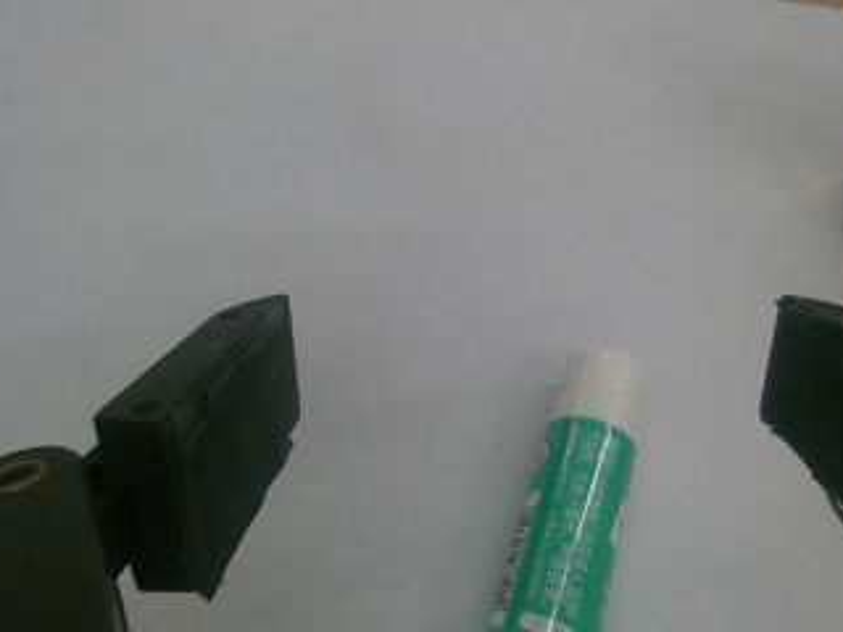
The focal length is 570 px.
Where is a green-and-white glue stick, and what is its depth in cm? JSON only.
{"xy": [551, 599], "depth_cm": 12.3}
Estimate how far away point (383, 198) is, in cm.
20.9
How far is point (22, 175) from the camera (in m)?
0.176
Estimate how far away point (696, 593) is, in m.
0.157
